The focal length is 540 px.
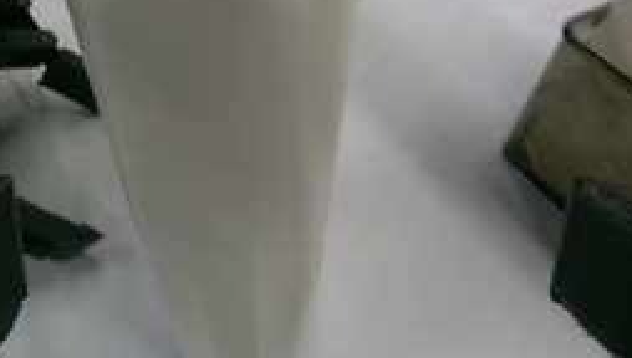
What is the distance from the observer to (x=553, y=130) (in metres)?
0.243

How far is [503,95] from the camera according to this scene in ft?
0.990

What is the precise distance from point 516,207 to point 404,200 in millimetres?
50

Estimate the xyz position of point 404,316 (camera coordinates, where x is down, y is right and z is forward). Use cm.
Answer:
(5.6, 3.5, 22.9)

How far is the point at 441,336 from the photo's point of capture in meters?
0.226

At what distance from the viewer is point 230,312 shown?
0.146 meters

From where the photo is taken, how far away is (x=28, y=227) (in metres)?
0.199

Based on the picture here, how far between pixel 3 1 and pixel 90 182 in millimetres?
95

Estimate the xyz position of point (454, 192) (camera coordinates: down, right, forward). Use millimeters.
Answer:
(6, 63, 265)

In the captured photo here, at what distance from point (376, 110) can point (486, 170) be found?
2.41 inches

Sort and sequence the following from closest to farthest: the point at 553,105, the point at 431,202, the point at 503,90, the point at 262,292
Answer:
the point at 262,292
the point at 553,105
the point at 431,202
the point at 503,90

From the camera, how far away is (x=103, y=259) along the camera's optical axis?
9.23 inches

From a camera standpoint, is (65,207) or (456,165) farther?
(456,165)

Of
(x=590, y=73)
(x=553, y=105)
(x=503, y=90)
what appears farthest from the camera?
(x=503, y=90)

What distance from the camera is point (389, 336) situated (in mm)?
224

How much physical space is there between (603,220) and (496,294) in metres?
0.165

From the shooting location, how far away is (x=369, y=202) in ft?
0.849

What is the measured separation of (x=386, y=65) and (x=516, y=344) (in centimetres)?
15.8

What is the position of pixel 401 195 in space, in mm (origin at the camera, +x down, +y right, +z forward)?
(7, 39, 262)

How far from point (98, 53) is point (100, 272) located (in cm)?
16.7

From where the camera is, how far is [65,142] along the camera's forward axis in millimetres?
267

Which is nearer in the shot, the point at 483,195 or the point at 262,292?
the point at 262,292
